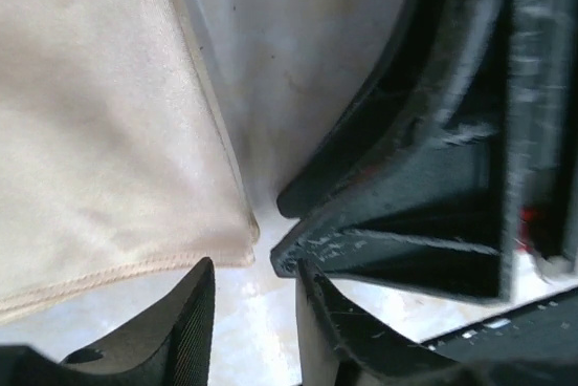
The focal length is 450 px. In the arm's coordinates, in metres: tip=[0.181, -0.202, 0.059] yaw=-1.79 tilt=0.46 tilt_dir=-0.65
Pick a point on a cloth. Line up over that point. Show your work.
Cloth: pixel (21, 174)
Going straight down, the gripper lands at: (231, 204)
Error right in the image ≈ -0.080 m
Error up in the image ≈ 0.020 m
Image right, in the arm's axes = (cos(yaw), sin(yaw)) = (cos(-1.79), sin(-1.79)) = (-0.217, -0.976)
Image up, in the arm's axes = (-sin(yaw), cos(yaw)) = (0.976, -0.217)
Move = error right × image right + error up × image up = -0.080 × (-0.217, -0.976) + 0.020 × (0.976, -0.217) = (0.037, 0.074) m
New position = tip + move = (0.181, -0.202) + (0.037, 0.074) = (0.218, -0.128) m
Distance to move = √(0.037² + 0.074²) = 0.083 m
Lined up before the move (within 0.02 m)? 0.083 ≥ 0.02, so no
